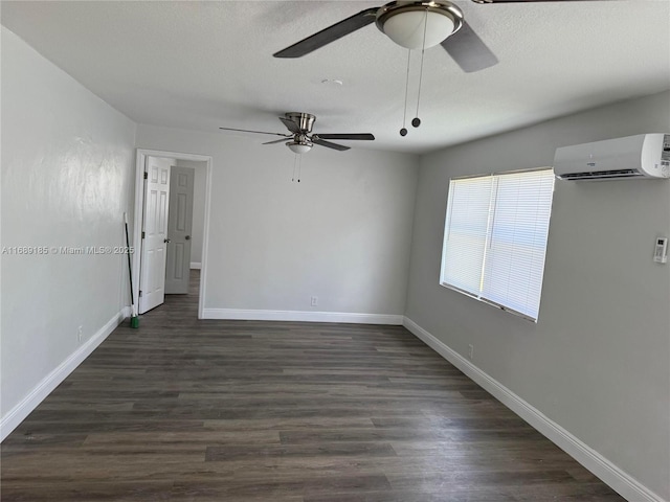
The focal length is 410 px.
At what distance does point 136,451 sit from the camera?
2.50 m

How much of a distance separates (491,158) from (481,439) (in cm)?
255

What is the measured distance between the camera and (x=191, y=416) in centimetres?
296

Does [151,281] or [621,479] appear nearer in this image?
[621,479]

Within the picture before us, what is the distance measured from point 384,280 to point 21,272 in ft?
13.9

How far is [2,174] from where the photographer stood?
231cm

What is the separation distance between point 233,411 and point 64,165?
2.22 metres

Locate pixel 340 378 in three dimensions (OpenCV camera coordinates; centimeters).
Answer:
(5, 120, 391)

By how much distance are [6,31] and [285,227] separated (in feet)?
11.7

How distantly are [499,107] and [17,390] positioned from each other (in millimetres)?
3797

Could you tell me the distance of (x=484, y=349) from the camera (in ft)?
13.0

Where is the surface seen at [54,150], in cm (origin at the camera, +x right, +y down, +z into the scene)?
(-197, -71, 291)

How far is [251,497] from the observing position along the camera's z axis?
2186 mm

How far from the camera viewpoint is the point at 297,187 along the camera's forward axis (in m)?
5.48

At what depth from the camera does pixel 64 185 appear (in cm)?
309

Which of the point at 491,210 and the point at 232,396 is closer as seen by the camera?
the point at 232,396

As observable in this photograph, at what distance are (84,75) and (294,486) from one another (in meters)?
3.15

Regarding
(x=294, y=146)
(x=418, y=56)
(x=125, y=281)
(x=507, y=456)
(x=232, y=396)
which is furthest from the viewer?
(x=125, y=281)

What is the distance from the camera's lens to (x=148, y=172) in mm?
5172

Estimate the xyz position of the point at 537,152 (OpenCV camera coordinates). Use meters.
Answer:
(1.66, -0.81, 3.39)

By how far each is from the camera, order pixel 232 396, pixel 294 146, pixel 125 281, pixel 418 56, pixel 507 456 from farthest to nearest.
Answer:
pixel 125 281 → pixel 294 146 → pixel 232 396 → pixel 507 456 → pixel 418 56

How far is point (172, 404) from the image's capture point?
3.12 meters

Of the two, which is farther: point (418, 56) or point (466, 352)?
point (466, 352)
